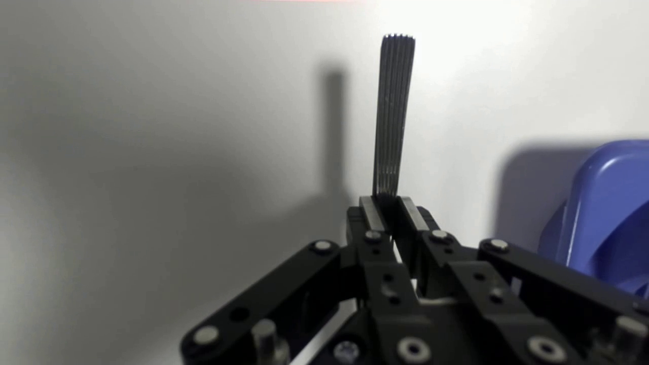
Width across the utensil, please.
1.2 centimeters
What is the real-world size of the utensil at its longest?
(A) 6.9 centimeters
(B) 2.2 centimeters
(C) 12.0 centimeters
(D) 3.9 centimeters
(A) 6.9 centimeters
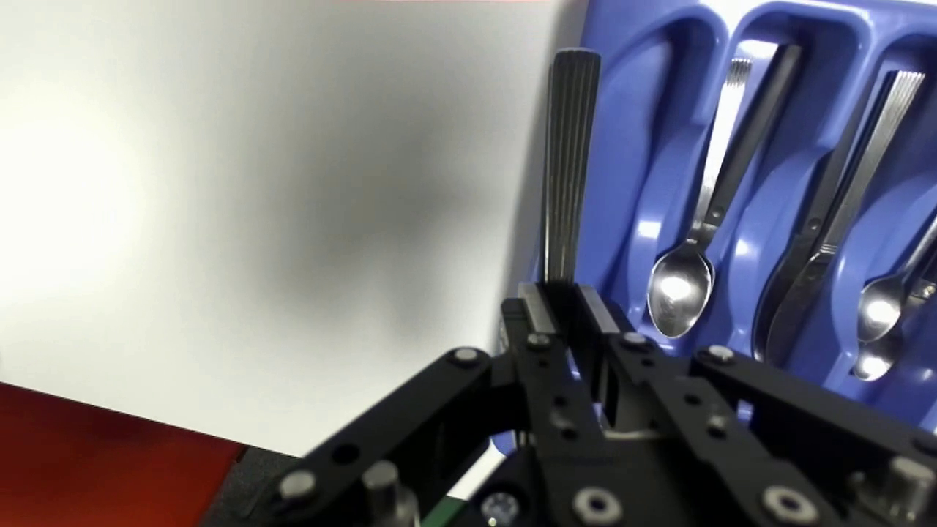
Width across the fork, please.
1.3 centimeters
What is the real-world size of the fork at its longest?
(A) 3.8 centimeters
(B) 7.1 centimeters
(B) 7.1 centimeters
